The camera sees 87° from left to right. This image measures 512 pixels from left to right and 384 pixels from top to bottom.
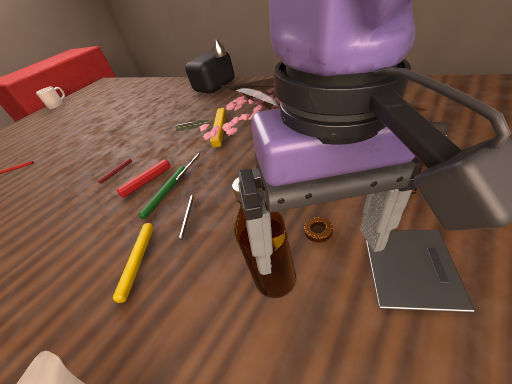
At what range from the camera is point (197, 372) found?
0.376 meters

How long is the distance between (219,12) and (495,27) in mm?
1602

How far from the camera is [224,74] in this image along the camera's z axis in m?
1.156

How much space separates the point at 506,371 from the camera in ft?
1.014

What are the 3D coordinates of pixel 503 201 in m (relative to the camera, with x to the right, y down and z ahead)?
(0.074, 0.003, 0.080)

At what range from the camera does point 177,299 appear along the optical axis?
1.532ft

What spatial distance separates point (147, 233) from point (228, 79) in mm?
850

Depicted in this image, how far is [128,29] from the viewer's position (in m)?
2.443

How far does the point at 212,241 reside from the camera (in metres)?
0.547

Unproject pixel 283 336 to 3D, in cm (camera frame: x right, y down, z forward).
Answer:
(4.0, 20.9, 38.7)

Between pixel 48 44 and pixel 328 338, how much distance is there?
9.141 ft

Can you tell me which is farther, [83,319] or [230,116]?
[230,116]

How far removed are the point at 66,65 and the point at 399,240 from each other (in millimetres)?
2052

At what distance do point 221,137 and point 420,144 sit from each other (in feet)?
2.500

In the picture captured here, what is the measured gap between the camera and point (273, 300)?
1.408 ft

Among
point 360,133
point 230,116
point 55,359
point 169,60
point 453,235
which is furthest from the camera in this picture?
point 169,60

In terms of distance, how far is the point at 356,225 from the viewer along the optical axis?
0.501 metres

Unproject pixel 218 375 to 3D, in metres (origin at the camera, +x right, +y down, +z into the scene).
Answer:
(-0.052, 0.253, 0.368)

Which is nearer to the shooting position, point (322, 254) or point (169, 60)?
point (322, 254)

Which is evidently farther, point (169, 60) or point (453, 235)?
point (169, 60)

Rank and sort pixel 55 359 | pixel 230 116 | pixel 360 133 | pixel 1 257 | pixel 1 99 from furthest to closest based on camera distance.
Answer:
pixel 1 99 → pixel 230 116 → pixel 1 257 → pixel 55 359 → pixel 360 133

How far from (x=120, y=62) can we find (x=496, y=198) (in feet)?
10.229

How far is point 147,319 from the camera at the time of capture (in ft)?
1.481
